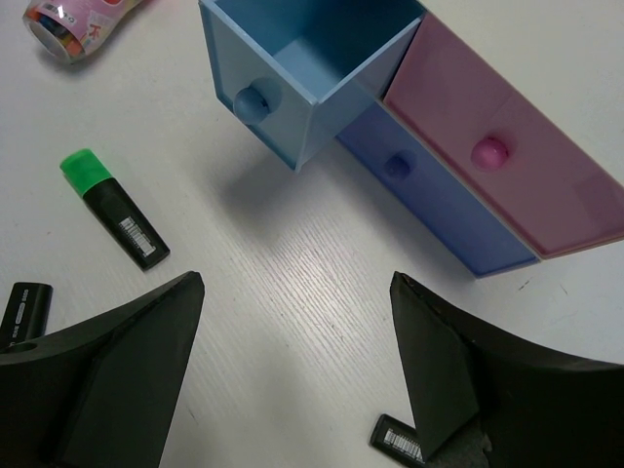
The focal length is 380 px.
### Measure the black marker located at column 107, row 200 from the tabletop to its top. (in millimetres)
I'd say 16 mm.

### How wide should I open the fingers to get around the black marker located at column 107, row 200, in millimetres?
Around 28 mm, I'd say.

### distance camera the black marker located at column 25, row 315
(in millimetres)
Approximately 258 mm.

